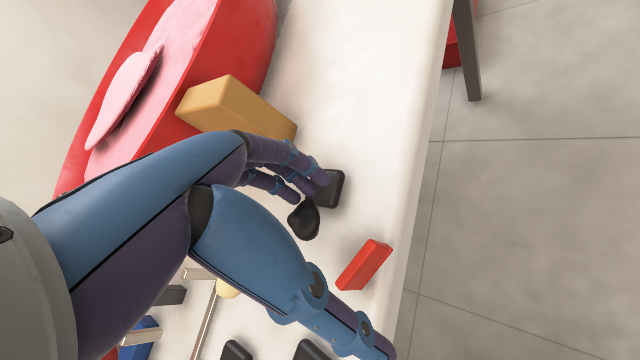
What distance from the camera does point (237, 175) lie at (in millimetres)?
113

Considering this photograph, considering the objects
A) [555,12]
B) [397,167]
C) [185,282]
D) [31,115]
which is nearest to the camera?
[397,167]

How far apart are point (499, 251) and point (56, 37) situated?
234.1cm

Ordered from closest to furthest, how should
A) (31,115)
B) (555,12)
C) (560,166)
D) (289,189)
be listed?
(289,189)
(560,166)
(555,12)
(31,115)

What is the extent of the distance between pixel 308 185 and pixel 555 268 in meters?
0.863

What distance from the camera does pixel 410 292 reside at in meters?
0.883

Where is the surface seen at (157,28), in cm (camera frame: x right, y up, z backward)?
(-45.2, 42.1, -67.4)

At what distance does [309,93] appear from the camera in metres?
0.366

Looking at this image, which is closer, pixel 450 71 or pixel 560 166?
pixel 560 166

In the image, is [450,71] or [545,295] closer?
[545,295]

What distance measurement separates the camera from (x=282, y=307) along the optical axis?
0.094 meters

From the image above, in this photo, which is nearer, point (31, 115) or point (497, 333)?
point (497, 333)

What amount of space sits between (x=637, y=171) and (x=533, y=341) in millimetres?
545

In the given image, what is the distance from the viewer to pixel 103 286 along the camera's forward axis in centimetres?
5.3

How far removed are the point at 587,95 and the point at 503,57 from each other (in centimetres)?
31.1

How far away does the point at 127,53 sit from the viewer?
0.828 m

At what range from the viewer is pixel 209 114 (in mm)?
291

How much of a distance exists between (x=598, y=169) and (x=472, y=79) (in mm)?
450

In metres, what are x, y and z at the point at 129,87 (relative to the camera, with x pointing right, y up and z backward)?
(-0.408, 0.198, -0.519)

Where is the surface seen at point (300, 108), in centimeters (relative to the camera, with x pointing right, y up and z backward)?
(-3.0, 10.8, -36.7)

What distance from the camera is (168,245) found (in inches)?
2.64

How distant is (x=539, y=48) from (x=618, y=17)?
0.199m

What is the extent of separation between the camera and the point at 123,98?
0.517 meters
